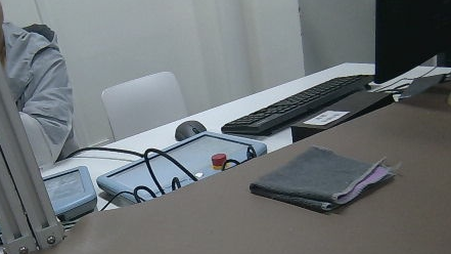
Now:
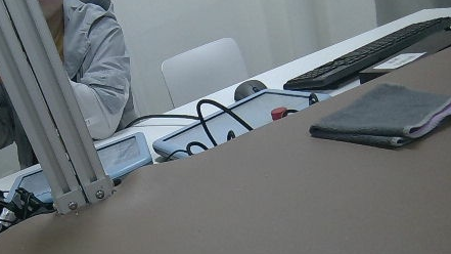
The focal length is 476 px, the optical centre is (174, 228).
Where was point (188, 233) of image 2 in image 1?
out of view
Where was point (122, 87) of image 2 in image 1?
[65, 118]
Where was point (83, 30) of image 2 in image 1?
[26, 59]
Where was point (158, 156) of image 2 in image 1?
[101, 191]
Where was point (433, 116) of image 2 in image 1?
[356, 184]
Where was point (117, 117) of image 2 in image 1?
[59, 147]
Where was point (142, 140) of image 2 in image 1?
[86, 175]
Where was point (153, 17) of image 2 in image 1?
[95, 45]
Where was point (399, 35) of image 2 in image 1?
[325, 88]
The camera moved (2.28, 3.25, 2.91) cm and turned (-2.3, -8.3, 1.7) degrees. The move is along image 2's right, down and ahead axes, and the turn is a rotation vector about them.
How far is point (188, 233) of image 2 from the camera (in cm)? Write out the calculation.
Same point in image 1: out of view, so can't triangulate
Estimated depth ≈ 42.3 cm
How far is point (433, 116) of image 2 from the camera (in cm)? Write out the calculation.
Same point in image 1: (356, 184)
Lens distortion: small
With the camera's turn undone = (356, 184) rotated by (2.3, 8.3, -1.7) degrees = (440, 154)
Parallax in y = 154 - 116 = 38 px
Pixels from centre = 154 - 228 = -74 px
Depth = (focal length · move down - pixels from centre · move ahead) / parallax = (476 · 3.25 - (-74) · 2.91) / 38 = (1547 - (-215.34)) / 38 = 1762.34 / 38 = 46.4 cm
